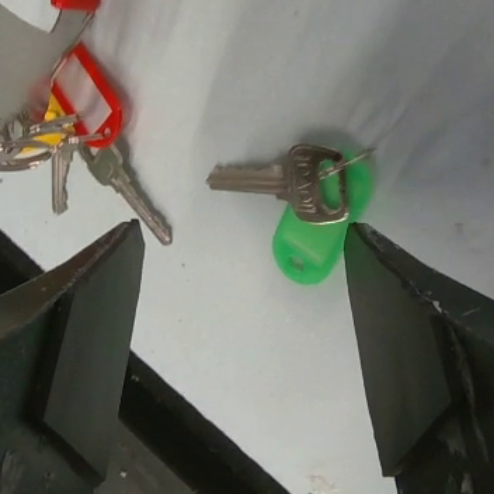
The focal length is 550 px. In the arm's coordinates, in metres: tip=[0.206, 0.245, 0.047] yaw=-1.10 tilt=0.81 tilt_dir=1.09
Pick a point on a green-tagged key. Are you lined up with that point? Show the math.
Green-tagged key: at (308, 250)
Spot straight below the gripper: (292, 203)
Offset right in the picture ≈ 0.004 m
Offset up in the picture ≈ -0.016 m
Picture right, in the arm's axes = (cos(yaw), sin(yaw)) = (cos(-1.10), sin(-1.10)) = (0.454, -0.891)
Picture up, in the arm's axes = (-sin(yaw), cos(yaw)) = (0.891, 0.454)
Move = offset right * picture right + offset up * picture up = 0.004 * (0.454, -0.891) + (-0.016) * (0.891, 0.454) = (-0.012, -0.011) m
Target = tip + move = (0.206, 0.245) + (-0.012, -0.011) = (0.194, 0.234) m
Distance to move = sqrt((-0.012)^2 + (-0.011)^2) = 0.016 m
Lined up (within 0.02 m)? 0.016 < 0.02, so yes
